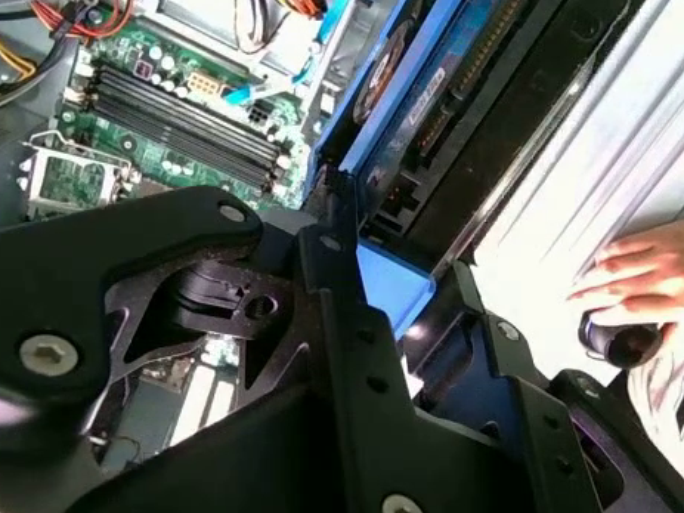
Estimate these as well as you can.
(1) i need the depth for point x=355, y=231
Solution: I'd estimate 13 centimeters.
(2) More than 60 centimeters between the camera and point x=602, y=237? Answer yes or no.
Solution: No
(3) At what distance from the camera does point x=138, y=144 appear?
Solution: Looks like 43 centimeters.
(4) How far is point x=61, y=325 from me, looking through this camera?
Solution: The camera is 7 centimeters from point x=61, y=325.
